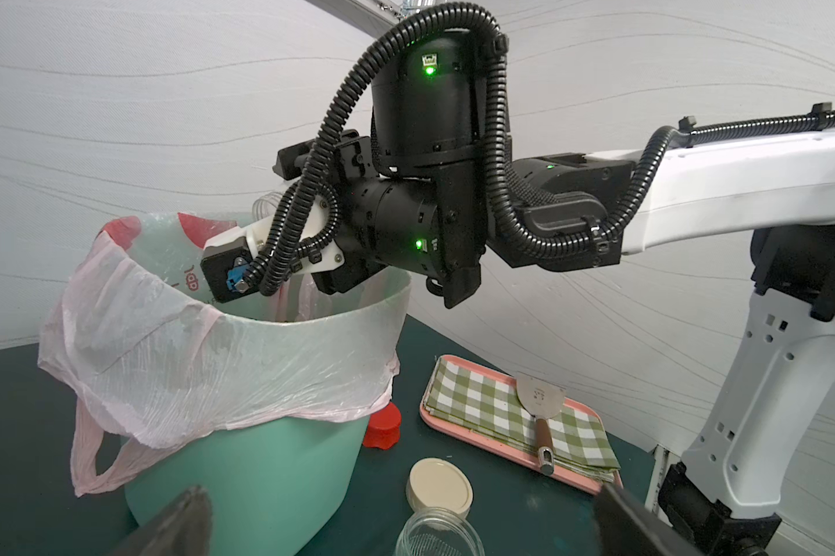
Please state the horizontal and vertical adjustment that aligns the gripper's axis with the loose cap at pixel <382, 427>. Left: 2.4 cm, down: 29.2 cm
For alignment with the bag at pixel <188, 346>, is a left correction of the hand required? Yep
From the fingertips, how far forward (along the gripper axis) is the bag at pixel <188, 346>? 12.7 cm
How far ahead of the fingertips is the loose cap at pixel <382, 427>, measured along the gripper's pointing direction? 31.7 cm
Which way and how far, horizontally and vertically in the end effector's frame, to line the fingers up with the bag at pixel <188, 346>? Left: 12.3 cm, down: 4.2 cm
